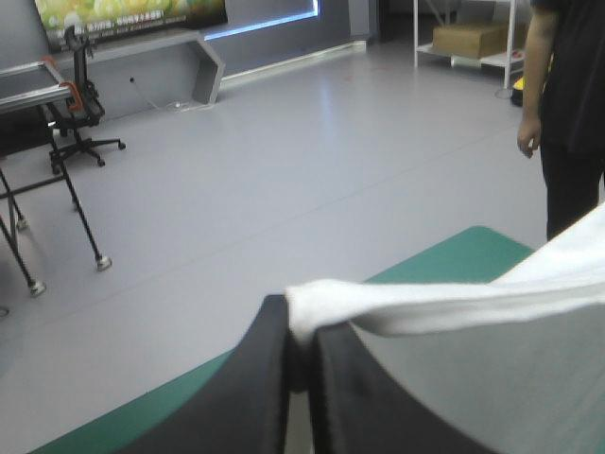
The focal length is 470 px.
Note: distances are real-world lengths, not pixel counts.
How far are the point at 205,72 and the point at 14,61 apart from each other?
1748mm

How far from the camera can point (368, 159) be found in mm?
3419

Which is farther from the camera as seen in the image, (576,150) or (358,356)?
(576,150)

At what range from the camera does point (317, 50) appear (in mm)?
5702

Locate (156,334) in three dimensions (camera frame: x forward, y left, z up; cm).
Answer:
(209.3, 63.3, -58.2)

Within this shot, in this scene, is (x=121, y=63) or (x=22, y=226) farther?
(x=121, y=63)

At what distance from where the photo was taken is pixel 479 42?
14.816 ft

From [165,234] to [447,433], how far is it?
9.622ft

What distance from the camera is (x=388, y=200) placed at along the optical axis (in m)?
2.847

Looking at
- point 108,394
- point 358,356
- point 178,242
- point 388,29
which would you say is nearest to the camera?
point 358,356

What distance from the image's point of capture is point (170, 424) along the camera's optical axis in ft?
0.213

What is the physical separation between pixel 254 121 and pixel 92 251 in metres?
2.146

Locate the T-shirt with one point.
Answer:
(444,303)

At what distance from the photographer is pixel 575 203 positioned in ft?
4.746

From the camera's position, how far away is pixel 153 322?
2170 mm

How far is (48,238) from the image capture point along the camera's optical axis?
305.8 centimetres

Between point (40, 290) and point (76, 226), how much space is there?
69.4cm

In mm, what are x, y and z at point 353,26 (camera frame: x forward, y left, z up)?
(5844, -675, 2214)
